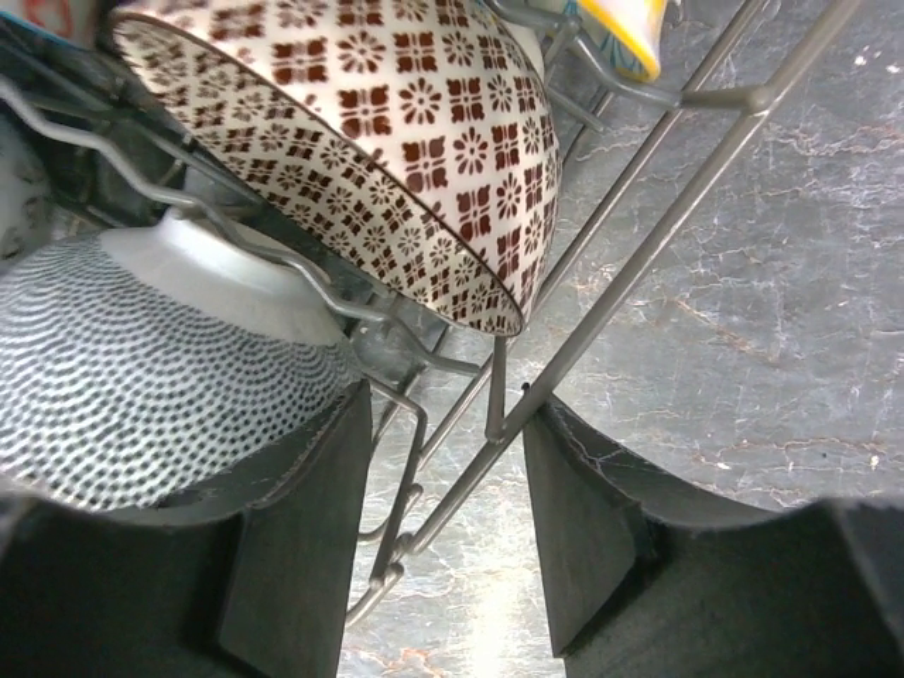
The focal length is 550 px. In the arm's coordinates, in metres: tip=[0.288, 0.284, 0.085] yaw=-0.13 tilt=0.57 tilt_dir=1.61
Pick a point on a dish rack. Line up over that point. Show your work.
Dish rack: pixel (86, 113)
Going straight down, the gripper lands at: (465, 325)
Error right in the image ≈ -0.132 m
Error up in the image ≈ 0.079 m
Image right, in the arm's axes = (cos(yaw), sin(yaw)) = (cos(-0.13), sin(-0.13)) = (0.992, -0.130)
Image up, in the arm's axes = (-sin(yaw), cos(yaw)) = (0.130, 0.992)
Move = error right × image right + error up × image up = -0.132 × (0.992, -0.130) + 0.079 × (0.130, 0.992) = (-0.121, 0.096) m
Goal = tip + move = (0.288, 0.284) + (-0.121, 0.096) = (0.167, 0.380) m
Distance to move = √((-0.121)² + 0.096²) = 0.154 m
Lined up already (within 0.02 m)? 0.154 ≥ 0.02, so no
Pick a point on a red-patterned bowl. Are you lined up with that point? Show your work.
Red-patterned bowl: pixel (387, 120)
Going straight down, the gripper lands at: (465, 325)
Error right in the image ≈ -0.006 m
Error up in the image ≈ 0.070 m
Image right, in the arm's axes = (cos(yaw), sin(yaw)) = (cos(-0.13), sin(-0.13)) = (0.992, -0.130)
Image up, in the arm's axes = (-sin(yaw), cos(yaw)) = (0.130, 0.992)
Move = error right × image right + error up × image up = -0.006 × (0.992, -0.130) + 0.070 × (0.130, 0.992) = (0.003, 0.070) m
Goal = tip + move = (0.288, 0.284) + (0.003, 0.070) = (0.291, 0.354) m
Distance to move = √(0.003² + 0.070²) = 0.070 m
Lined up (within 0.02 m)? 0.070 ≥ 0.02, so no
